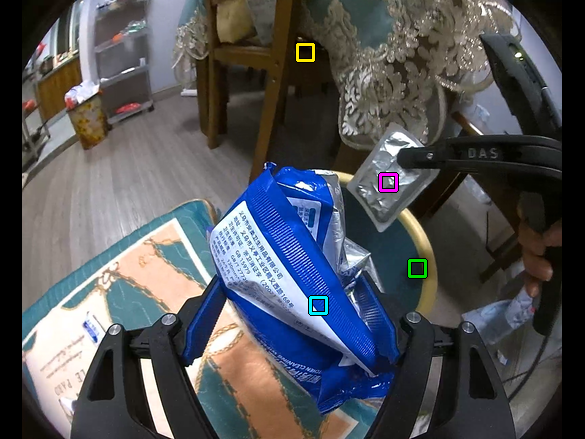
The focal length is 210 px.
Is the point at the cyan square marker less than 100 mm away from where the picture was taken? yes
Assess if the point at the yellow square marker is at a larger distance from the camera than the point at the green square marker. yes
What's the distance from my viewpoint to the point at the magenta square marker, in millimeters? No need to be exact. Approximately 181 mm.
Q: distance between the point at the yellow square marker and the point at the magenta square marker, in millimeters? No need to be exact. Straight line: 387 mm.
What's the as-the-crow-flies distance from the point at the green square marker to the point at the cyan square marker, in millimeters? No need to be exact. Looks like 236 mm.
